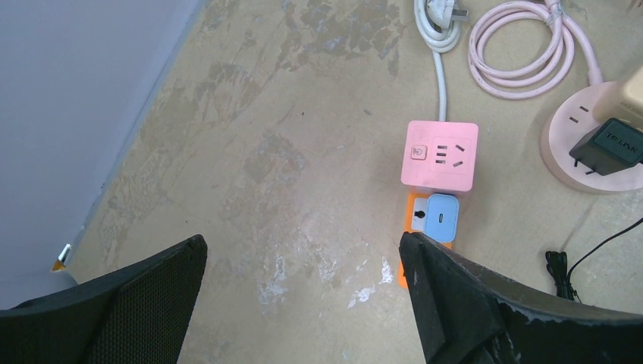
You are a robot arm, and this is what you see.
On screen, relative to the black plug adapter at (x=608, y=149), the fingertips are lower.
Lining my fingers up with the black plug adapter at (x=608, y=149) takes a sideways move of 22.6 cm to the right.
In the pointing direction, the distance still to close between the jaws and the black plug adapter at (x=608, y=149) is 10.4 cm.
